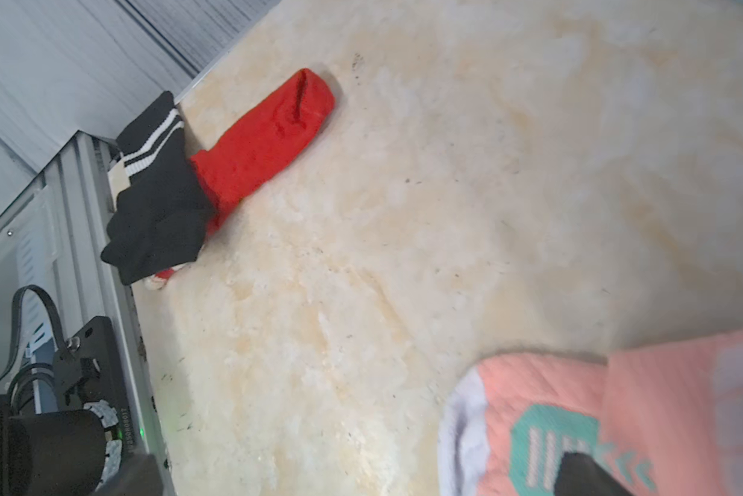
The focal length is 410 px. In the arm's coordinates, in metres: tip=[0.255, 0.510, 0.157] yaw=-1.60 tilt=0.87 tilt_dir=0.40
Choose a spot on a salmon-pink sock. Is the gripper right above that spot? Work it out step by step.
Salmon-pink sock: pixel (729, 411)
Going straight down, the gripper lands at: (471, 414)
Offset right in the picture: about 0.093 m
Offset up in the picture: about 0.009 m
Picture right, in the arm's axes = (cos(yaw), sin(yaw)) = (cos(-1.60), sin(-1.60)) = (-0.029, -1.000)
Picture up, in the arm's axes = (-sin(yaw), cos(yaw)) = (1.000, -0.029)
Move = offset right * picture right + offset up * picture up = 0.093 * (-0.029, -1.000) + 0.009 * (1.000, -0.029) = (0.006, -0.093) m
Goal = tip + move = (0.255, 0.510) + (0.006, -0.093) = (0.261, 0.417) m
Distance to move = sqrt(0.006^2 + (-0.093)^2) = 0.093 m
Lined up (within 0.02 m)? 0.093 >= 0.02, so no
